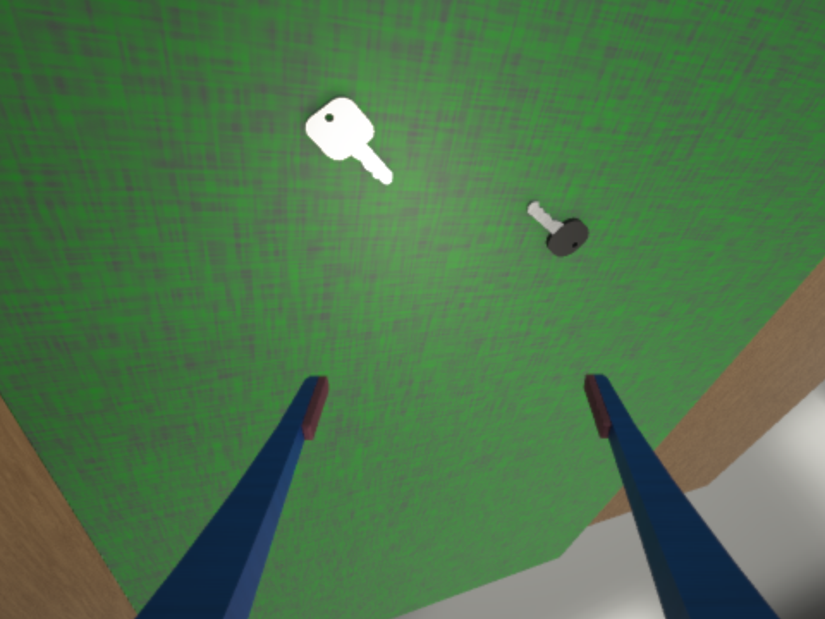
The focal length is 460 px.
Horizontally, the key at 346,134 is offset from the gripper to the left.
Counting only the direction the gripper points, the key at 561,232 is ahead of the jaw tips by 0.156 meters.
The key at 346,134 sits 0.193 meters from the camera.
To face the key at 346,134 head-on, the arm should shift in its camera frame up.
Measured sideways from the fingers, the position of the key at 561,232 is 0.062 meters right.
